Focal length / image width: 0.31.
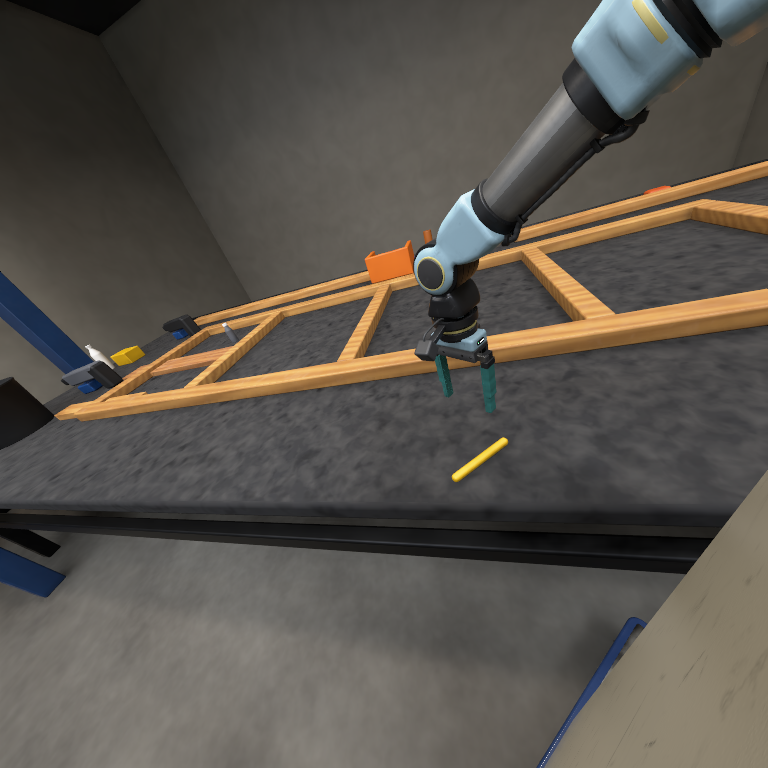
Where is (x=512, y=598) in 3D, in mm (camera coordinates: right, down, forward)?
(500, 834, 1068)

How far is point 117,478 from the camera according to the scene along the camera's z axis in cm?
98.6

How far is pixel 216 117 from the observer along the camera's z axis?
4.671 m

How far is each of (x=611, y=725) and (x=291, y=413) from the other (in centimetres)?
97.7

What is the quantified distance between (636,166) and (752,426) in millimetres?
5870

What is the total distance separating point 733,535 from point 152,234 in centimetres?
669.9

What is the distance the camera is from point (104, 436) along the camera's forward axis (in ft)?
4.299

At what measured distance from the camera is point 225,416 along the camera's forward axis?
3.679 feet

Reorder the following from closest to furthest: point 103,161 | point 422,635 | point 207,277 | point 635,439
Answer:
1. point 635,439
2. point 422,635
3. point 103,161
4. point 207,277

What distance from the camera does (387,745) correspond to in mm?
872

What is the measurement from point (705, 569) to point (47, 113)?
269.84 inches

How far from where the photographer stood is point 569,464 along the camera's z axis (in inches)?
21.64

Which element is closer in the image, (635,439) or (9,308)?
(635,439)

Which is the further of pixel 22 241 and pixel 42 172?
pixel 42 172

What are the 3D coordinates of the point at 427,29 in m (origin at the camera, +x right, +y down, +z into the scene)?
(0.587, -4.787, 3.708)

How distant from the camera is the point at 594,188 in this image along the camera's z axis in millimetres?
4384

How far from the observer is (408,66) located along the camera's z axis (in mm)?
3940

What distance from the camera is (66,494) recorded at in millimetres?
1000

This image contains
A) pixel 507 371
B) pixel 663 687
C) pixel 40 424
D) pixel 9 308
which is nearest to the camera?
pixel 663 687

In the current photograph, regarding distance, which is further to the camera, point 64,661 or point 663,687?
point 64,661

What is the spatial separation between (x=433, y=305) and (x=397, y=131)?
5.588m

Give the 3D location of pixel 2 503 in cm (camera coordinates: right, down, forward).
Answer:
(-154.6, 48.4, 111.3)

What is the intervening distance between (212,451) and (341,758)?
106.9 cm
